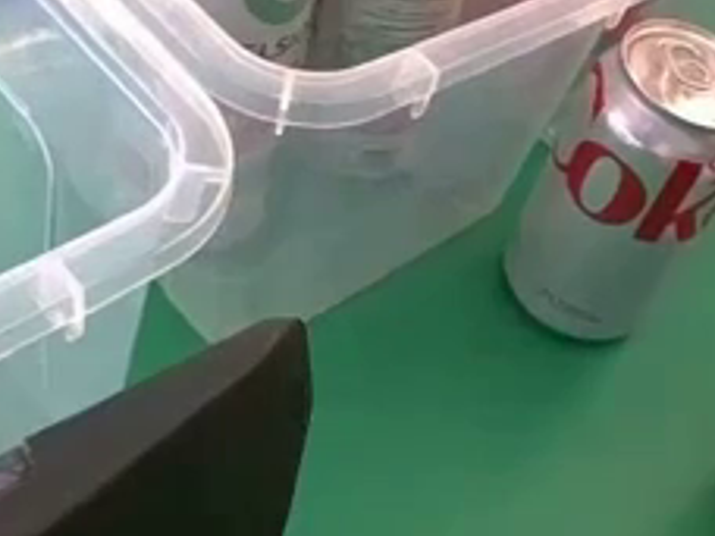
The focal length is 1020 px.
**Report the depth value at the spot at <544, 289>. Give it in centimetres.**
About 39.4 cm.

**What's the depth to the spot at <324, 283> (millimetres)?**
About 373 mm.

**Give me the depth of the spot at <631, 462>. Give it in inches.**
About 15.0 in.

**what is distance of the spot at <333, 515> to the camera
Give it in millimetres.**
About 349 mm.

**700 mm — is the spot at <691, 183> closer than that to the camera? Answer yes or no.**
Yes.

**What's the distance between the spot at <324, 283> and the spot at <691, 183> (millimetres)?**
About 134 mm.

